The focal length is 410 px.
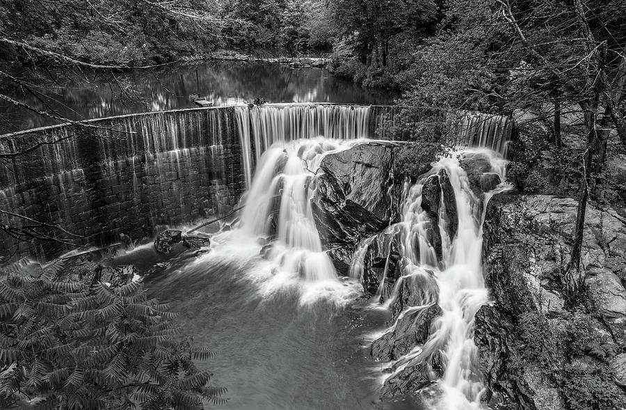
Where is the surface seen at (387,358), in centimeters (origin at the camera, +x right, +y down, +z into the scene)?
(190, 388, 1038)

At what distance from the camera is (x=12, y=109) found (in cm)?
1752

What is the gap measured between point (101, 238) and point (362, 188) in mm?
9510

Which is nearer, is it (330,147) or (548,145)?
(548,145)

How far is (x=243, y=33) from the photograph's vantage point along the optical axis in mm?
4508

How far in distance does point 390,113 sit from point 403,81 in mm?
8005

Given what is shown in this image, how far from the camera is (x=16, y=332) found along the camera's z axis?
151 inches

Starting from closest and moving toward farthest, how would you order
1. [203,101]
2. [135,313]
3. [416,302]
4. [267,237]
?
[135,313] < [416,302] < [267,237] < [203,101]

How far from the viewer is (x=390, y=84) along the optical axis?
25.5m

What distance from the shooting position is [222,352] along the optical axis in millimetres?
10578

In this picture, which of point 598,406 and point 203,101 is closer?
point 598,406

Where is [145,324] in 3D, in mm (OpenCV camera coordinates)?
(-1939, 1373, 4719)

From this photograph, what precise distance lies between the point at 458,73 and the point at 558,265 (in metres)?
7.44

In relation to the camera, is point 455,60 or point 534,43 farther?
point 455,60

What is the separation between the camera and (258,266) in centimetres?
1435

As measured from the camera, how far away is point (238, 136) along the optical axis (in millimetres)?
16844

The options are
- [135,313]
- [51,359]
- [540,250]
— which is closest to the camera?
[51,359]

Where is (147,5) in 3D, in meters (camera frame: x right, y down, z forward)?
(-1.71, -2.05, 4.22)

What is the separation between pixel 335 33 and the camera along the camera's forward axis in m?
33.3

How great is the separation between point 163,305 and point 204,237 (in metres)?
11.0

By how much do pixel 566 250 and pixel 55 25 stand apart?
10878mm

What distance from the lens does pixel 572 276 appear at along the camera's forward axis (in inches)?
356

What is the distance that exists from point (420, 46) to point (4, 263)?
1854 centimetres
